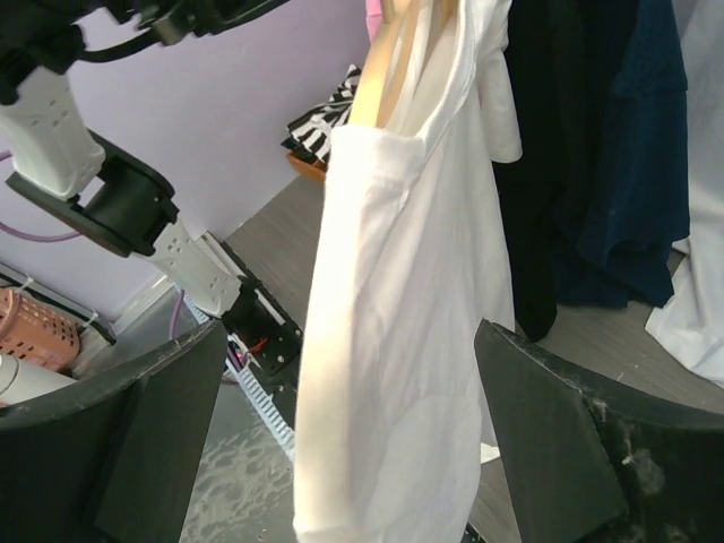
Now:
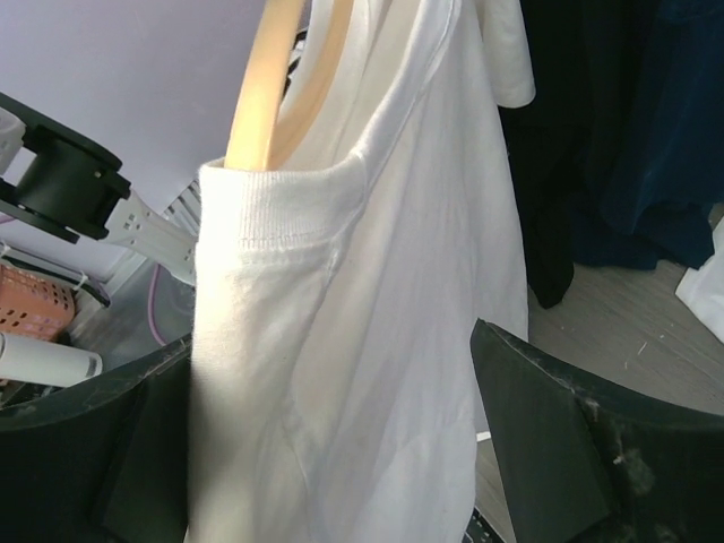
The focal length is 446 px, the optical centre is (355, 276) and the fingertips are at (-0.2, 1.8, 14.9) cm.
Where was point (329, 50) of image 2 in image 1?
[397, 81]
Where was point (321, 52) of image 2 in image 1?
[392, 81]
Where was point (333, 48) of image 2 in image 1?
[399, 81]
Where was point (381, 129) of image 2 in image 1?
[433, 127]
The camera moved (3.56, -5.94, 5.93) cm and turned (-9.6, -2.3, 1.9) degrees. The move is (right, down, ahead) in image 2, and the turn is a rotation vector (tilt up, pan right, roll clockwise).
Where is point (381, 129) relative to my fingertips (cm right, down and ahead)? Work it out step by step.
In image 1: (433, 127)
Lens distortion: small
Without the rotation = (433, 127) rotated by (9.6, 2.3, -1.9) degrees = (452, 33)
Disparity in y = 33 − 129 = -96 px
Pixels from centre = 33 − 276 = -243 px
Depth = (focal length × move down − pixels from centre × move ahead) ÷ disparity = (446 × (-5.94) − (-243) × 5.93) ÷ (-96) = (-2649.24 − (-1440.99)) ÷ (-96) = -1208.25 ÷ (-96) = 12.6 cm
Right of the camera = (x − centre x) × depth ÷ focal length = (381 − 355) × 12.6 ÷ 446 = 0.7 cm
Down from the camera = (y − centre y) × depth ÷ focal length = (129 − 276) × 12.6 ÷ 446 = -4.2 cm
From the fingertips = (right, down, depth) − fingertips = (0.7, -4.2, 12.6) − (-0.2, 1.8, 14.9) = (0.9, -6.0, -2.3) cm
Between the fingers? no
